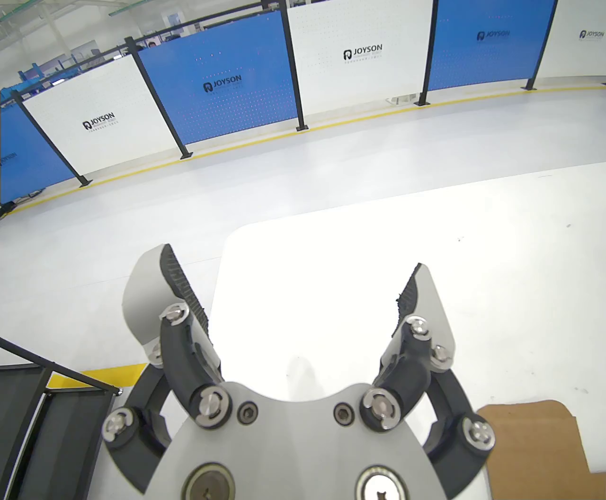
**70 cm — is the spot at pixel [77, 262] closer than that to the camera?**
No.

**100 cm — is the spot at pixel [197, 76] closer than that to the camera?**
No.

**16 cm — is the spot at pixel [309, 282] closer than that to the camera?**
No.

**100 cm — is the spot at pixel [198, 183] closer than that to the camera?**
No.

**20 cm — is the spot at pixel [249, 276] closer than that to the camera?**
No.

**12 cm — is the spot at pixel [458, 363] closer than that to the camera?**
No.

